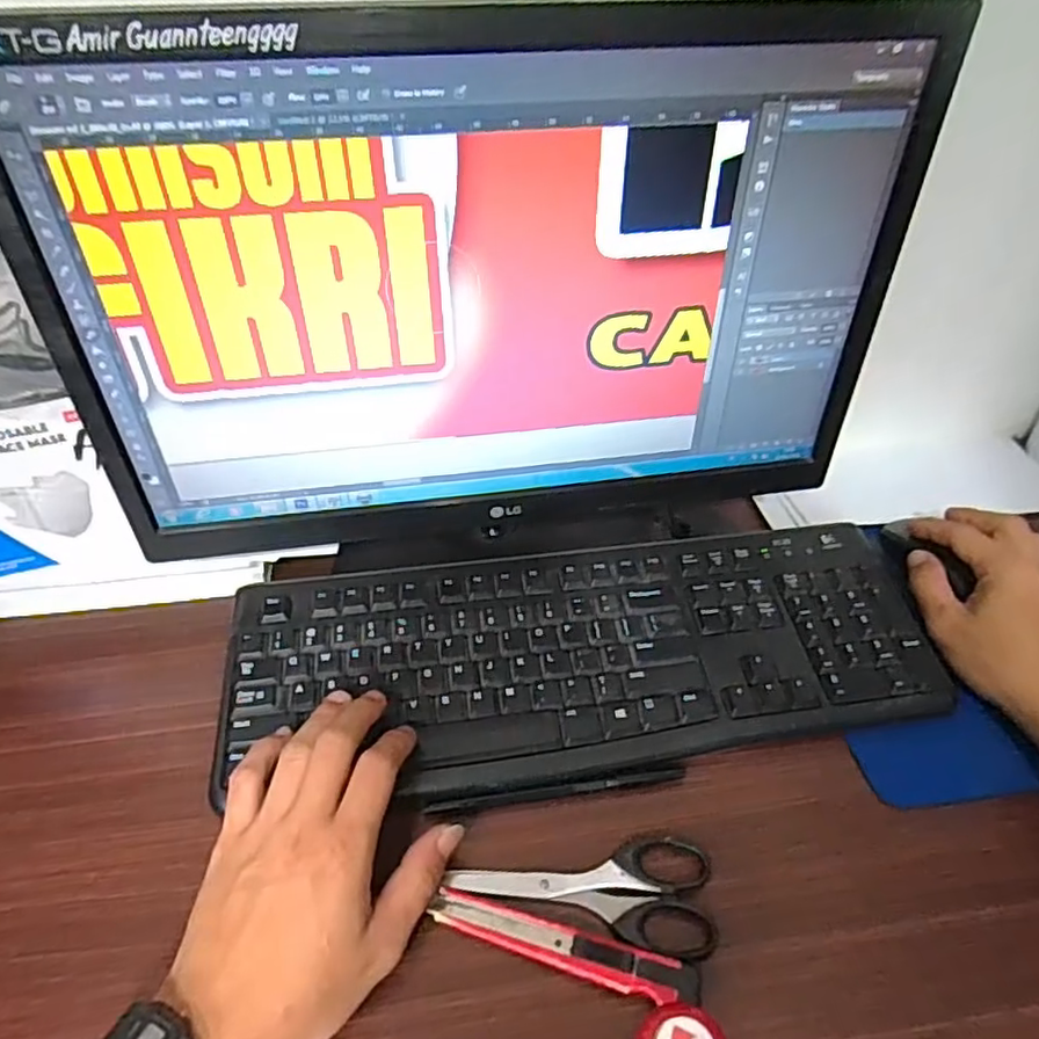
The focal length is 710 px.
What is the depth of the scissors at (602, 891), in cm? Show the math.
Edge pixels: (450, 870), (715, 948)
True span across the view ≈ 14.2 cm
Apparent span = sqrt((715 - 450)^2 + (948 - 870)^2) = 276 px
Distance = focal length * true span / apparent span = 710 * 14.2 / 276 = 36.5 cm
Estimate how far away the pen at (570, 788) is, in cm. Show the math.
Edge pixels: (423, 811), (685, 770)
True span across the view ≈ 14.9 cm
Apparent span = sqrt((685 - 423)^2 + (811 - 770)^2) = 265 px
Distance = focal length * true span / apparent span = 710 * 14.9 / 265 = 39.9 cm
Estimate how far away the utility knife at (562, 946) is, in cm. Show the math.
Edge pixels: (429, 905), (699, 993)
True span across the view ≈ 13.6 cm
Apparent span = sqrt((699 - 429)^2 + (993 - 905)^2) = 284 px
Distance = focal length * true span / apparent span = 710 * 13.6 / 284 = 34.0 cm
